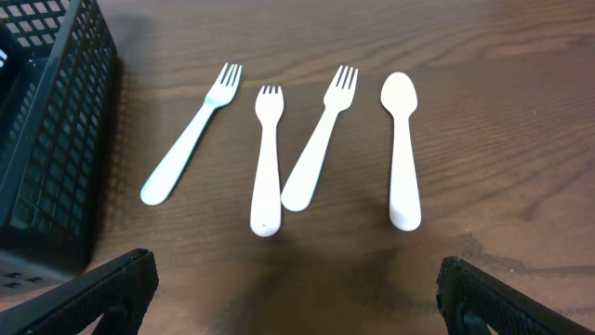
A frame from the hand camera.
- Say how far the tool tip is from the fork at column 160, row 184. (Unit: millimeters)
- About 175 millimeters.
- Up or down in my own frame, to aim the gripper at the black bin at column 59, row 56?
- Up.
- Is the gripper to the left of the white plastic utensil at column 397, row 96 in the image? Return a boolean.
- True
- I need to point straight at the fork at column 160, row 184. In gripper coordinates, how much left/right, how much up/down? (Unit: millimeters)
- Left 105 millimeters, then down 39 millimeters.
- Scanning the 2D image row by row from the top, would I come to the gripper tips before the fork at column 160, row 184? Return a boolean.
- False.
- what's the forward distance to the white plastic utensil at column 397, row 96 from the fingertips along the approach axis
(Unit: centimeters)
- About 21.8 centimeters.
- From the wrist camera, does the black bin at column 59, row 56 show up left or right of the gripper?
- Left.
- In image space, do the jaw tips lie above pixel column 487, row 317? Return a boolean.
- True.
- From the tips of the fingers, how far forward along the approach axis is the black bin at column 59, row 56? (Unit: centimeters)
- About 14.2 centimeters.
